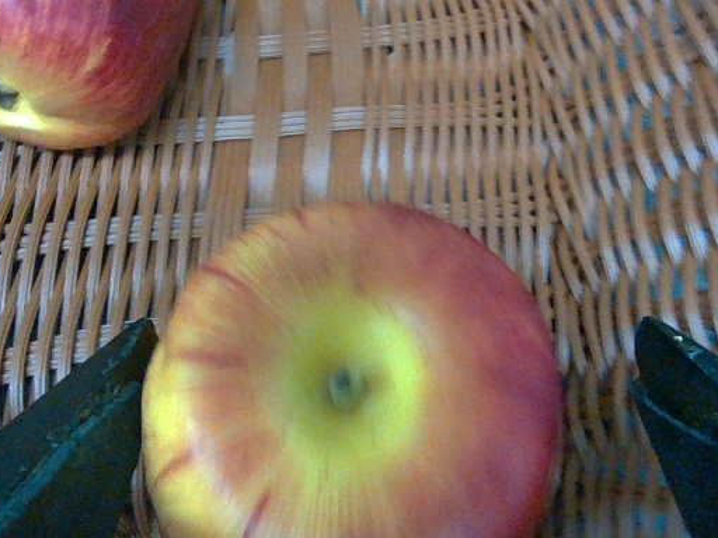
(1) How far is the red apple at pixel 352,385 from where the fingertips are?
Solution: About 1.0in straight-line.
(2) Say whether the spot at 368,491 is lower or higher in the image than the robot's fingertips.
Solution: In the image, the spot at 368,491 appears lower than the robot's fingertips.
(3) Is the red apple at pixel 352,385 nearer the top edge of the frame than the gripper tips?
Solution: No.
